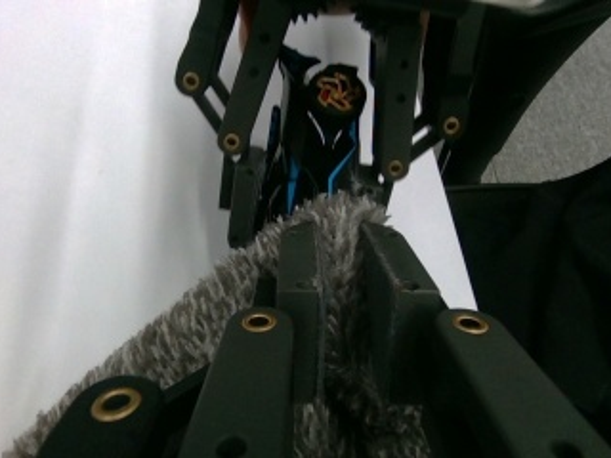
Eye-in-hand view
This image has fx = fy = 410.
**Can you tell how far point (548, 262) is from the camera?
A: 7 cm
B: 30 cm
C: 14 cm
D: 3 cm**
B

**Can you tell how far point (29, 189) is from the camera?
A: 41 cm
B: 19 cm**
B

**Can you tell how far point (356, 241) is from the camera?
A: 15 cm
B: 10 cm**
B

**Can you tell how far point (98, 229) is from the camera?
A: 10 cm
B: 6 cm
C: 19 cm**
C

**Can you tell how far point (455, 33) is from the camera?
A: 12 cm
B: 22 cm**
A

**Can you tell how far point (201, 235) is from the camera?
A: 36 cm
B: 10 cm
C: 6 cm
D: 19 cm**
D

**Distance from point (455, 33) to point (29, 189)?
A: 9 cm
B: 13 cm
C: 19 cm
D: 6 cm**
C

